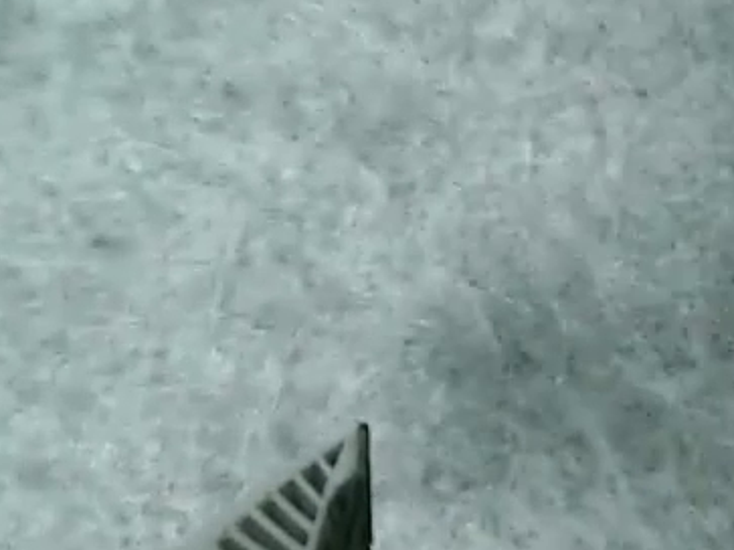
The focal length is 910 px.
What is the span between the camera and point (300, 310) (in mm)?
165

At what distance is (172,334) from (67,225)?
0.089 feet

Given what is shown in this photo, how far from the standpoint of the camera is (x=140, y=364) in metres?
0.17

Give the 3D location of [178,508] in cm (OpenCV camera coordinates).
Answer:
(-3.3, 4.1, 16.5)

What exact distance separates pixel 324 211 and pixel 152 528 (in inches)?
2.50

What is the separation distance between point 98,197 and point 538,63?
3.24 inches

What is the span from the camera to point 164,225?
169mm

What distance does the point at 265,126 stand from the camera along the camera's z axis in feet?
0.55

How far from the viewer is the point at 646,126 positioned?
160mm

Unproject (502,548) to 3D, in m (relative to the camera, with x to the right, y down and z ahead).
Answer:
(0.024, 0.048, 0.158)

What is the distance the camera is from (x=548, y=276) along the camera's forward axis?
16.0 centimetres

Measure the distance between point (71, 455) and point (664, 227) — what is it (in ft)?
0.37

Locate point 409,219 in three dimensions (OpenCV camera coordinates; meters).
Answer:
(0.008, -0.010, 0.164)

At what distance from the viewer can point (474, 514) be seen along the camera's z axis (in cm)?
15.9

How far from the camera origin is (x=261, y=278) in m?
0.17

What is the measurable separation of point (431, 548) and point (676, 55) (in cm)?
9.8

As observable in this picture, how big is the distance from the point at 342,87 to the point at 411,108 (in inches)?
0.51

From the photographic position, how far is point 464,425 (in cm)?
16.0
